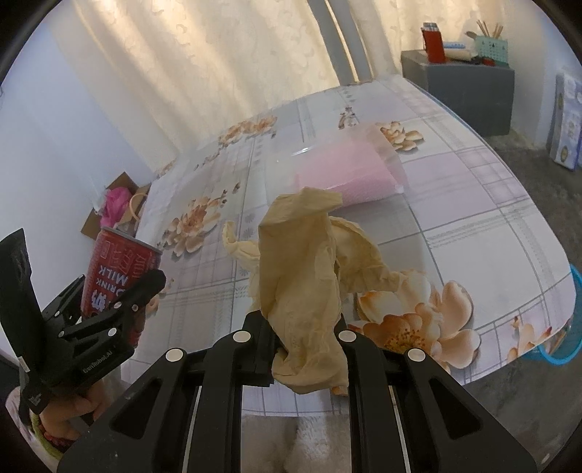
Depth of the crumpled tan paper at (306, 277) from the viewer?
Maybe 83 mm.
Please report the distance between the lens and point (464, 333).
Roughly 121 mm from the viewpoint.
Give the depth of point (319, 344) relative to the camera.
It's about 72 mm away.
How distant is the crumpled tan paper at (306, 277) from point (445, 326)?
Around 128 mm.
